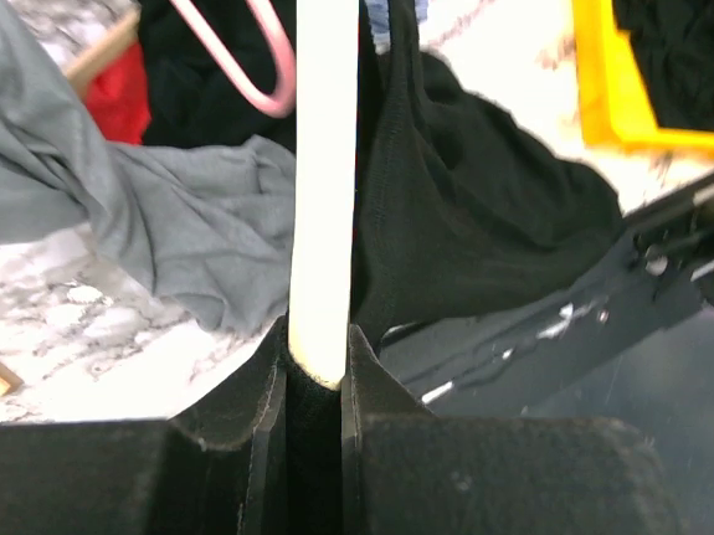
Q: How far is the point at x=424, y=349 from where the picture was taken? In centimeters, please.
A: 47.9 centimeters
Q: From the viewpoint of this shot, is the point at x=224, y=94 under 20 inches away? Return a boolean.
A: True
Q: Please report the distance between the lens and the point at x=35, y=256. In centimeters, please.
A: 39.8 centimeters
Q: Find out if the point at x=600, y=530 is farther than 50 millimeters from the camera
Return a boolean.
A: False
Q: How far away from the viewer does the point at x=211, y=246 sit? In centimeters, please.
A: 38.5 centimeters
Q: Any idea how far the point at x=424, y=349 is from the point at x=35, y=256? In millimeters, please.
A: 356 millimeters
